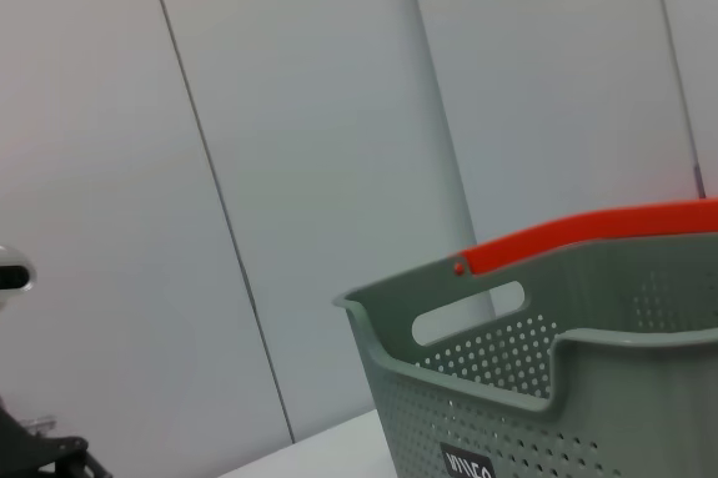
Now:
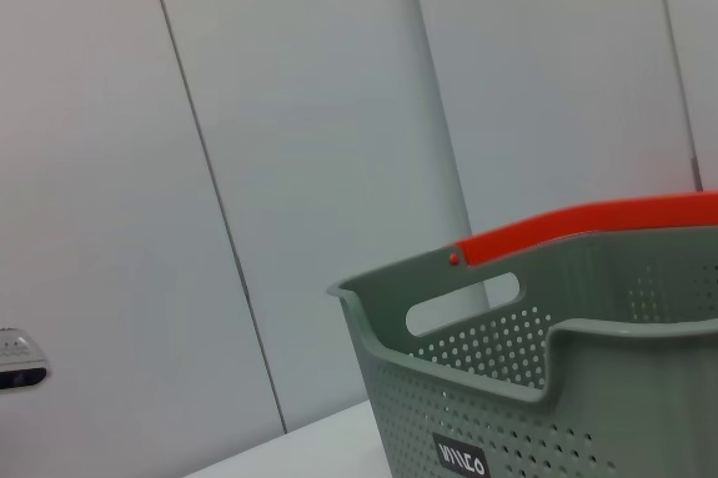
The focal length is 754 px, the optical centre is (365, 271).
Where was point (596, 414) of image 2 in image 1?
[601, 423]
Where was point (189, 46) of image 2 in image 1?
[193, 61]
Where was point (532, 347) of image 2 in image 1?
[538, 355]
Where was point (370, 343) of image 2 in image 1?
[376, 354]
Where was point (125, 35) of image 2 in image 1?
[131, 50]
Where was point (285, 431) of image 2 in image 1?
[293, 440]
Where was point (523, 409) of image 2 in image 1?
[530, 419]
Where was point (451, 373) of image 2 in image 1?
[457, 383]
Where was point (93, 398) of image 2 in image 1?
[102, 410]
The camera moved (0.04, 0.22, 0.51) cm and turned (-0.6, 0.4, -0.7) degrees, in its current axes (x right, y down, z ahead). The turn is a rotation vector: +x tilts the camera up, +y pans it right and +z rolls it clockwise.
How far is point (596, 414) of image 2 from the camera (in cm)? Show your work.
Match in image 1: (601, 423)
Lens distortion: small
Corrected for the turn = (601, 423) rotated by (0.6, -0.4, 0.7) degrees = (593, 417)
Shift in x = 593 - 596 = -3 px, too small to triangulate
Depth by eye ≈ 30.8 cm
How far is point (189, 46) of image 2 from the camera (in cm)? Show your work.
Match in image 1: (193, 61)
Lens distortion: small
Corrected for the turn = (193, 61) rotated by (0.6, -0.4, 0.7) degrees = (190, 50)
Shift in y = 50 - 46 = 4 px, too small to triangulate
Depth by eye ≈ 83.1 cm
